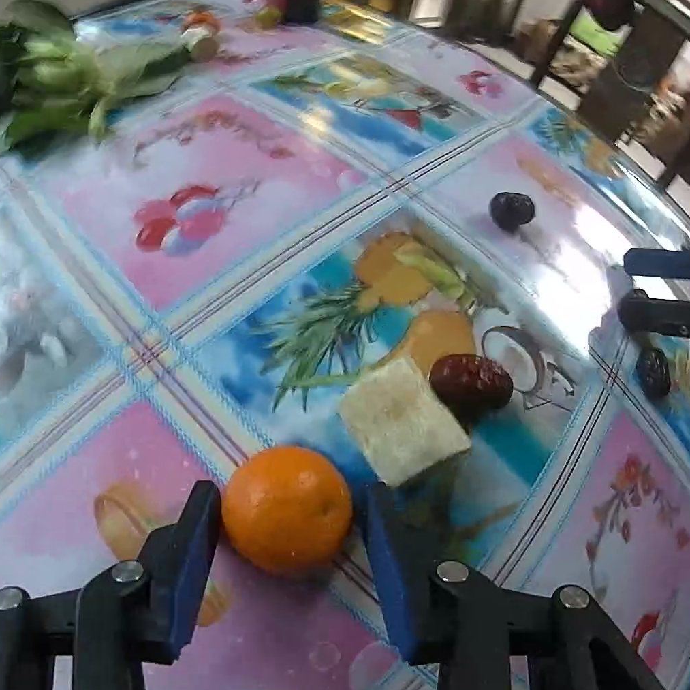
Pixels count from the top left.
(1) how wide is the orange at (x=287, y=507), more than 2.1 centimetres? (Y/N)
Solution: Y
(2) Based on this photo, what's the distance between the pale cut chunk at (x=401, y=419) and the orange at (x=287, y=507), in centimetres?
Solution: About 4.7 centimetres.
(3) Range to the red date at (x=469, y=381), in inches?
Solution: About 5.5 inches.
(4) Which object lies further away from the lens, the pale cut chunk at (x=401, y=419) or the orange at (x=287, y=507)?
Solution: The pale cut chunk is farther.
